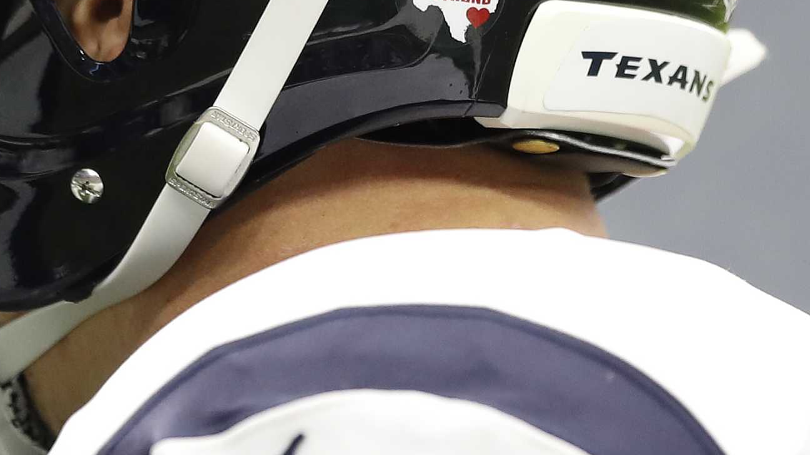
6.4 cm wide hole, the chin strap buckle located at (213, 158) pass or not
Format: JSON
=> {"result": true}
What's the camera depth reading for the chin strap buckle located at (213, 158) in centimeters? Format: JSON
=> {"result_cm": 61.5}
